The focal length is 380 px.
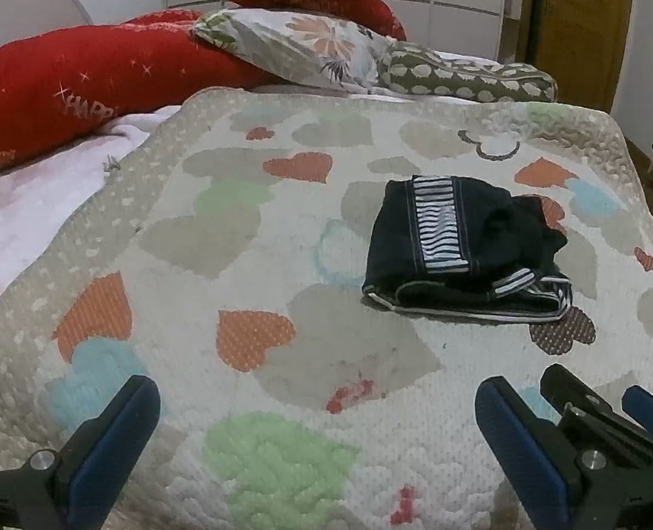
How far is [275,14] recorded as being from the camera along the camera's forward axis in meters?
0.71

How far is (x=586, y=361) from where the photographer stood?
0.798 ft

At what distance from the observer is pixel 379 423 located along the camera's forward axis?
219 mm

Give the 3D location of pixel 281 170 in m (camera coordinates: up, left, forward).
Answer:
(0.122, 0.057, 0.467)

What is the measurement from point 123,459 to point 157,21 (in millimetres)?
1416

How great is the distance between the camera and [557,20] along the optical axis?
1.89m

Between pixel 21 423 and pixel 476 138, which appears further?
pixel 476 138

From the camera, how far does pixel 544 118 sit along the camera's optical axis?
1.818 feet

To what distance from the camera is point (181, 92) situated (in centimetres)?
67.5

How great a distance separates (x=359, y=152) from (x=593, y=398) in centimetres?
44.6

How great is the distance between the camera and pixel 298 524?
18.2cm

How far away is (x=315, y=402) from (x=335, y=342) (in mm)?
50

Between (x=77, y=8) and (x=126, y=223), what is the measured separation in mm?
1732

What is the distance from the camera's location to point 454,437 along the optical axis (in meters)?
0.21

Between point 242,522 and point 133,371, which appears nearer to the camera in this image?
point 242,522

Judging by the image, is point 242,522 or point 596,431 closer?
point 596,431

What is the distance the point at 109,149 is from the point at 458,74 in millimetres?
722

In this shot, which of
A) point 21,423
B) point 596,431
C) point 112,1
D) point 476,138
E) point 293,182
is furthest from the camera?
point 112,1

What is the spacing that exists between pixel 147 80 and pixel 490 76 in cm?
72.7

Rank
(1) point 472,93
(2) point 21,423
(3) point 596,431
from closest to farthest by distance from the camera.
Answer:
(3) point 596,431, (2) point 21,423, (1) point 472,93

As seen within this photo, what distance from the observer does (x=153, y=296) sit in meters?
0.29

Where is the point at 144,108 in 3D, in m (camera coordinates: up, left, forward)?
(0.320, 0.369, 0.649)

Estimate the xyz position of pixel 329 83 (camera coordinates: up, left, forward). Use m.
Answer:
(0.384, -0.009, 0.727)
